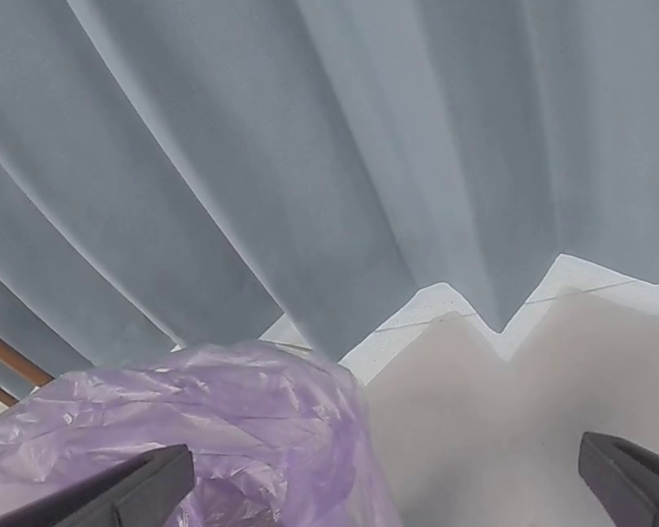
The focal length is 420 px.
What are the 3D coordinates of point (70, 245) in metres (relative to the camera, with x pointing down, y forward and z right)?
(-0.021, 0.531, -0.354)

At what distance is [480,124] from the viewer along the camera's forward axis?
30.5 centimetres

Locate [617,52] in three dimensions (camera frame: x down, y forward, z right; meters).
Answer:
(-0.156, 0.241, 0.209)

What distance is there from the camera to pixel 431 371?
1.590 ft

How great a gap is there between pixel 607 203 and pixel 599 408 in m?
0.207

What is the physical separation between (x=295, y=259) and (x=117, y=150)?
0.218 metres

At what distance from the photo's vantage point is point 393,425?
46.0cm

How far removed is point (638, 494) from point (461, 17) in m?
0.287

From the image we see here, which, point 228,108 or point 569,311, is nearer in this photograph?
point 228,108

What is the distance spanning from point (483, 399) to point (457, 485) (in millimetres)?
99

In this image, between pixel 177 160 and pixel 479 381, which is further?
pixel 479 381

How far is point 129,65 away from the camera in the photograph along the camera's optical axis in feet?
0.939

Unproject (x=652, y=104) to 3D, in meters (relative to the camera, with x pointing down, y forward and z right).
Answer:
(-0.123, 0.253, 0.247)

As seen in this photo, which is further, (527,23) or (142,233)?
(142,233)

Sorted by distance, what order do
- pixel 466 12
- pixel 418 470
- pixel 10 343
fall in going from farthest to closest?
pixel 10 343 → pixel 418 470 → pixel 466 12

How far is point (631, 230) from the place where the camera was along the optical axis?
14.27 inches

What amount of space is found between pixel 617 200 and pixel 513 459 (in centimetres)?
27.7

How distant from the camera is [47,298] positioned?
545 mm

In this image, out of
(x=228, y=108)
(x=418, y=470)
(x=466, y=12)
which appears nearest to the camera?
(x=466, y=12)

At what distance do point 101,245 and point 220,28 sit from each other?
10.74 inches

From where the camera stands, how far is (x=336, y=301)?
478mm

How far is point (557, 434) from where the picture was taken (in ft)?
1.180

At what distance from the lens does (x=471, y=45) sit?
10.43 inches
